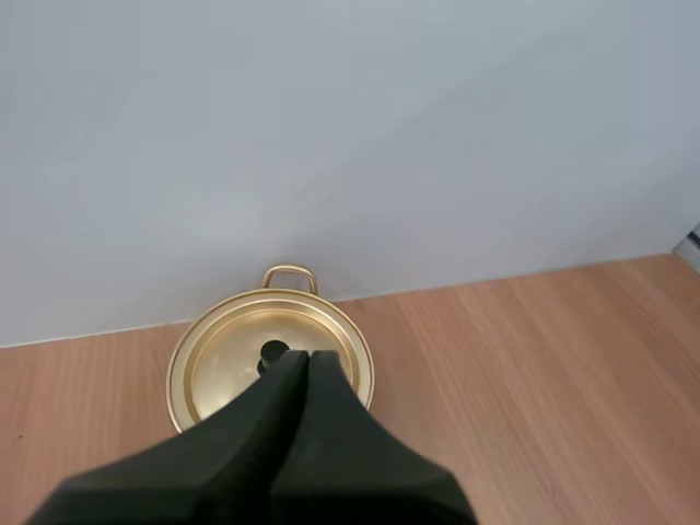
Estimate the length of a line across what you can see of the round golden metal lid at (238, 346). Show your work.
Physical span ~ 16.4 cm
Edge pixels: (172, 355), (360, 331)
Span in the image = sqrt((360 - 172)**2 + (355 - 331)**2) = 190 px
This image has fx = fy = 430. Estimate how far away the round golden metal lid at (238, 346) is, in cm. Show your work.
Depth = focal length * physical span / span in the image = 430 * 16.4 / 190 = 37.1 cm
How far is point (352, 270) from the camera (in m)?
0.477
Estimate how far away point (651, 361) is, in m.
0.521
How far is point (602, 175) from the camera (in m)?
0.475
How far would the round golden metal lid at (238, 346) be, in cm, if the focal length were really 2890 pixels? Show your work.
Depth = focal length * physical span / span in the image = 2890 * 16.4 / 190 = 249.5 cm
